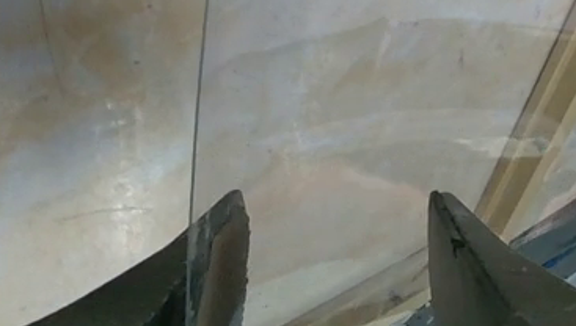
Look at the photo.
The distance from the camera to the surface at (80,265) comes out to 18 centimeters.
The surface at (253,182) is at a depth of 20 centimeters.
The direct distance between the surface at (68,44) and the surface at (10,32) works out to 1 centimeter.
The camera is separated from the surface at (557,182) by 38 centimeters.
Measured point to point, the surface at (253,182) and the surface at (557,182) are 24 centimeters apart.
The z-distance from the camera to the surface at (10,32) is 12 centimeters.
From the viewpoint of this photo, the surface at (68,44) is 13 centimeters away.
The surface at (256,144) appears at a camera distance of 19 centimeters.
